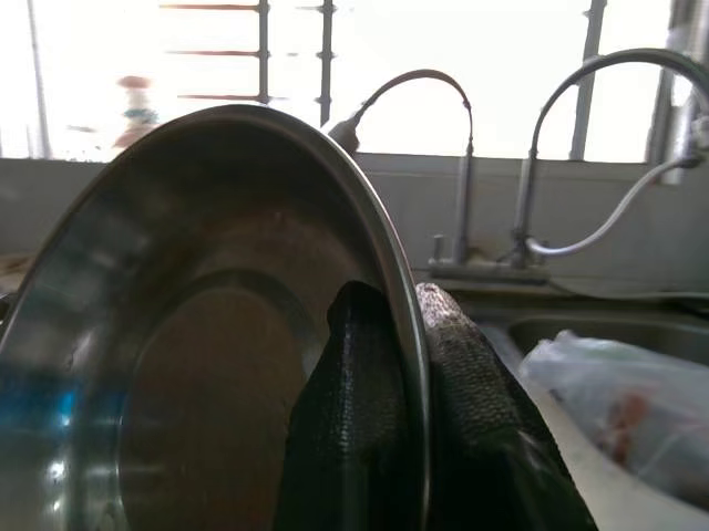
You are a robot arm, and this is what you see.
Next: the surface at (x=298, y=243) or the surface at (x=361, y=347), which is closer to the camera?
Answer:
The surface at (x=361, y=347)
Next: the surface at (x=331, y=49) or the surface at (x=137, y=482), which is closer to the camera?
Answer:
The surface at (x=137, y=482)
Next: the surface at (x=197, y=183) or the surface at (x=636, y=352), which is closer to the camera?
Answer:
The surface at (x=197, y=183)
How far apart are the surface at (x=298, y=243) and the surface at (x=331, y=49) in real space, point to point? I need it in millimetres.
Answer:
About 778 mm
distance camera the surface at (x=163, y=358)
I need it in millimetres.
Answer:
About 164 mm
